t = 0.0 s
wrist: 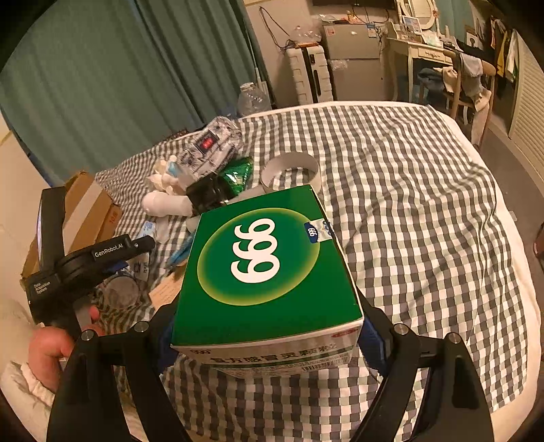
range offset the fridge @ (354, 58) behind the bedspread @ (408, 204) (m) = 0.83
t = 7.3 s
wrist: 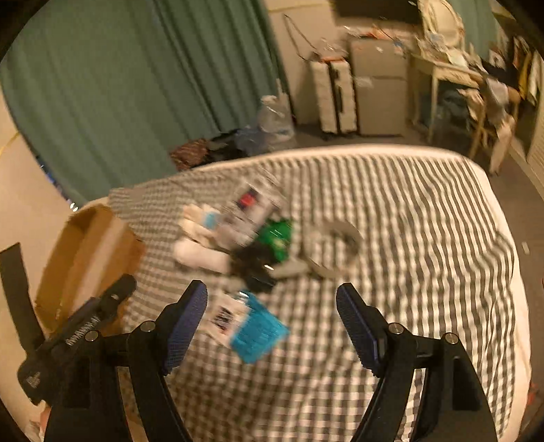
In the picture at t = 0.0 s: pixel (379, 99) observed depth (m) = 1.31
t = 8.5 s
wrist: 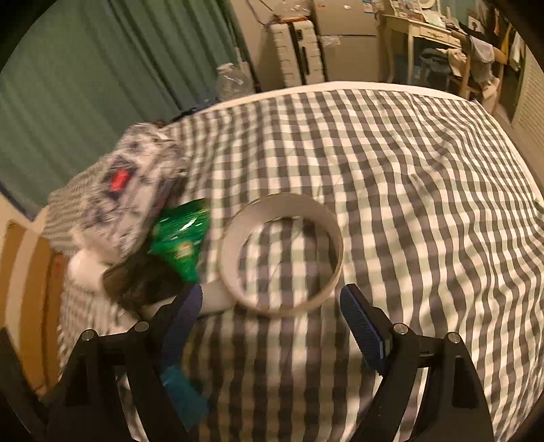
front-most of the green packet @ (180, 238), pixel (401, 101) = green packet @ (180, 238)
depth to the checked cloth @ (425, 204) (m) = 0.13
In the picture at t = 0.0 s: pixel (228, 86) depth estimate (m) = 1.71
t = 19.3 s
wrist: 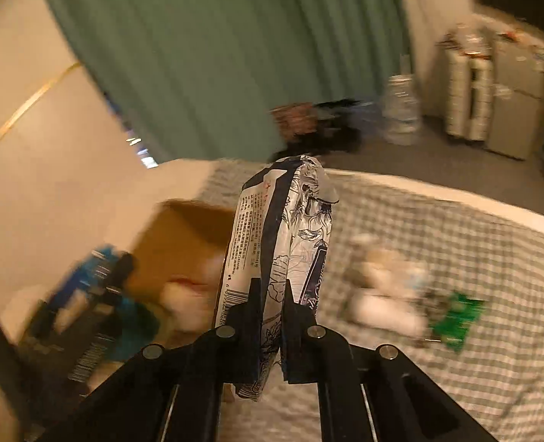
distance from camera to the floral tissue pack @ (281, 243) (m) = 0.11
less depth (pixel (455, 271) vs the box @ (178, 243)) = pixel (455, 271)
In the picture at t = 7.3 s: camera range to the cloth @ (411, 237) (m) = 0.27
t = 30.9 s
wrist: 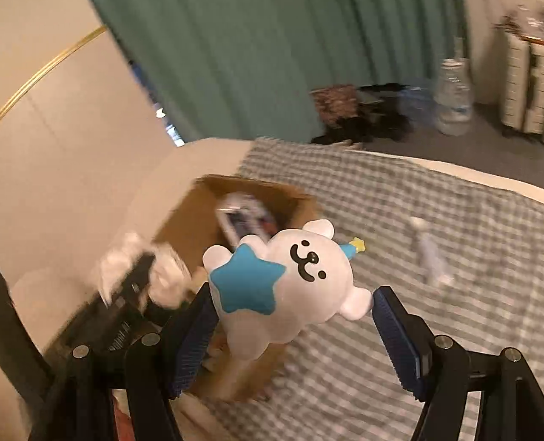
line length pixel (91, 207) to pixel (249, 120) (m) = 0.81
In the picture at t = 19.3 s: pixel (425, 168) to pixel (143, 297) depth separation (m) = 0.79
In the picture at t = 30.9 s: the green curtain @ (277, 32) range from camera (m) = 1.11
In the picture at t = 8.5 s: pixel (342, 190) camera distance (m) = 0.16
